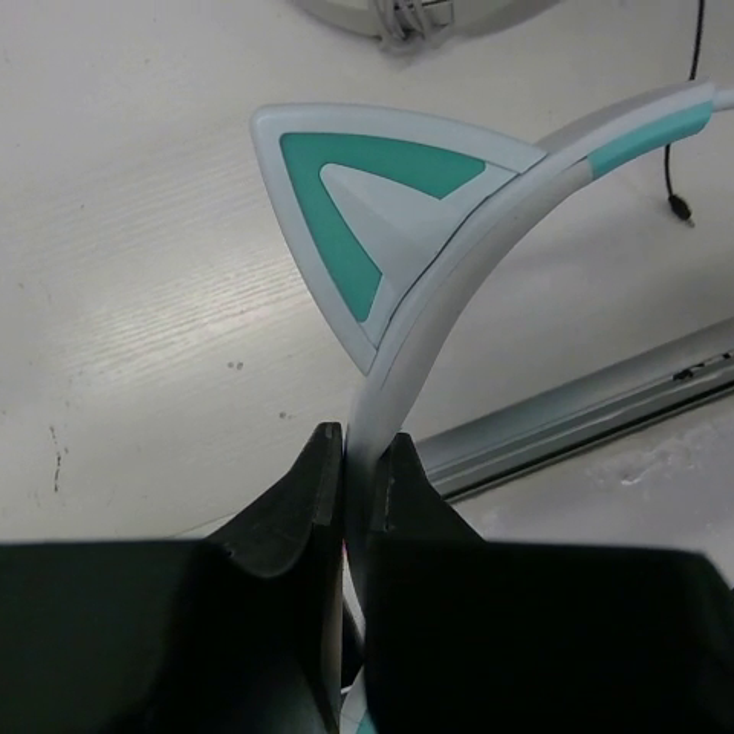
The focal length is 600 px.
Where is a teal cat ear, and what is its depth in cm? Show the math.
Position in the image: (372, 187)
Edge pixels: (267, 109), (439, 250)
Span in the image = √((439 - 267)² + (250 - 109)²) = 222 px
True span ≈ 4.0 cm
Distance from the camera = focal length × true span / span in the image = 600 × 4.0 / 222 = 10.8 cm
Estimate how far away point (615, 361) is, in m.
0.37
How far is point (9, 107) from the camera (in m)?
0.34
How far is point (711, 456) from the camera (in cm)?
36.8
